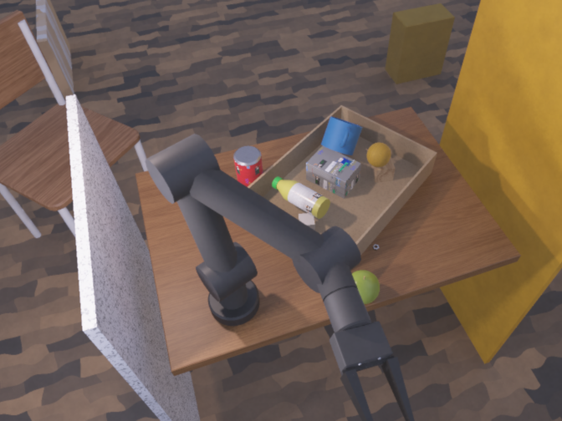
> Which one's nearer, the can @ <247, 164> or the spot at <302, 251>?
Should be the spot at <302, 251>.
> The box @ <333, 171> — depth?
Estimated at 1.20 metres.
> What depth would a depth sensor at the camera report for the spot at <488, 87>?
It's 1.30 metres away.
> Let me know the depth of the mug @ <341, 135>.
Somewhere near 1.22 metres.
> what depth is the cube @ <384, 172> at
1.23 metres or so.
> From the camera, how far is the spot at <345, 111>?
It's about 1.34 metres away.
